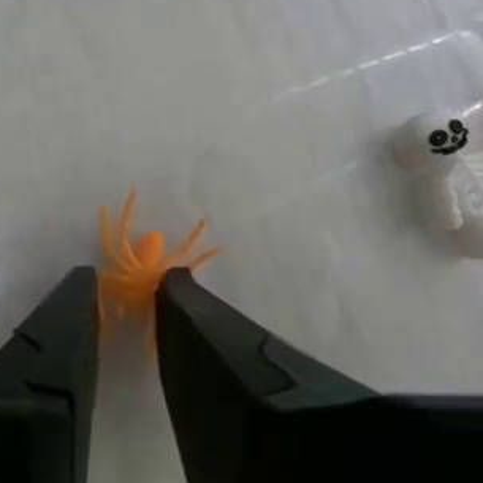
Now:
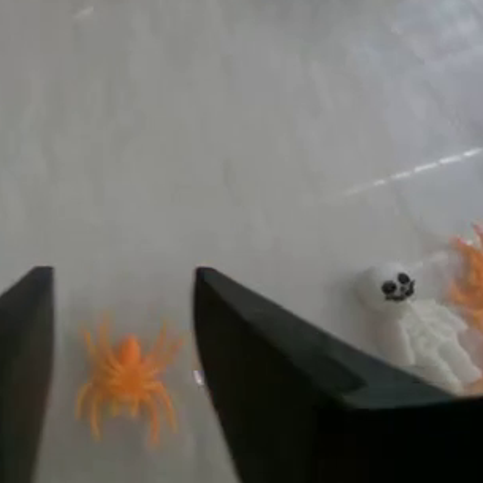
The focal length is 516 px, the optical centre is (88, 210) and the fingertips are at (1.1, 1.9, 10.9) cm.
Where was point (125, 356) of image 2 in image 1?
[145, 254]
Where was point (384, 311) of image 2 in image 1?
[426, 169]
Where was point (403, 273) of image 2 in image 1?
[455, 119]
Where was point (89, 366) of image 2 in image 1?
[103, 257]
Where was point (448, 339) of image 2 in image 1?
out of view
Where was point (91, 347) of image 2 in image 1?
[105, 236]
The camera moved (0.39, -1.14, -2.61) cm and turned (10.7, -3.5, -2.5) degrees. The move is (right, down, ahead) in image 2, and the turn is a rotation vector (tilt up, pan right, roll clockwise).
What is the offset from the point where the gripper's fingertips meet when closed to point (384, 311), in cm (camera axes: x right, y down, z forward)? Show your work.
Match in image 1: (426, 169)
Lens distortion: small
Without the rotation = (426, 169) rotated by (-10.7, 3.5, 2.5) degrees = (474, 282)
Shift in x = 474 - 384 = 90 px
Pixels from centre = 474 - 88 = 386 px
Depth = (focal length × move right - pixels from centre × move ahead) / shift = (516 × 0.39 - 386 × (-2.61)) / 90 = (201.24 - (-1007.46)) / 90 = 1208.7 / 90 = 13.4 cm
Right of the camera = (x - centre x) × depth / focal length = (384 - 88) × 13.4 / 516 = 7.7 cm
Down from the camera = (y - centre y) × depth / focal length = (311 - 210) × 13.4 / 516 = 2.6 cm
Offset = (right, down, depth) - fingertips = (7.7, 2.6, 13.4) - (1.1, 1.9, 10.9) = (6.6, 0.7, 2.5) cm
Is that point where the fingertips would close? no
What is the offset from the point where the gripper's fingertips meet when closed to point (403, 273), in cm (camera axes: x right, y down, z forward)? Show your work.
Match in image 1: (455, 119)
Lens distortion: small
Without the rotation = (455, 119) rotated by (-10.7, 3.5, 2.5) degrees = (501, 232)
Shift in x = 501 - 403 = 98 px
Pixels from centre = 501 - 88 = 413 px
Depth = (focal length × move right - pixels from centre × move ahead) / shift = (516 × 0.39 - 413 × (-2.61)) / 98 = (201.24 - (-1077.93)) / 98 = 1279.17 / 98 = 13.1 cm
Right of the camera = (x - centre x) × depth / focal length = (403 - 88) × 13.1 / 516 = 8.0 cm
Down from the camera = (y - centre y) × depth / focal length = (273 - 210) × 13.1 / 516 = 1.6 cm
Offset = (right, down, depth) - fingertips = (8.0, 1.6, 13.1) - (1.1, 1.9, 10.9) = (6.9, -0.3, 2.2) cm
Is that point where the fingertips would close? no
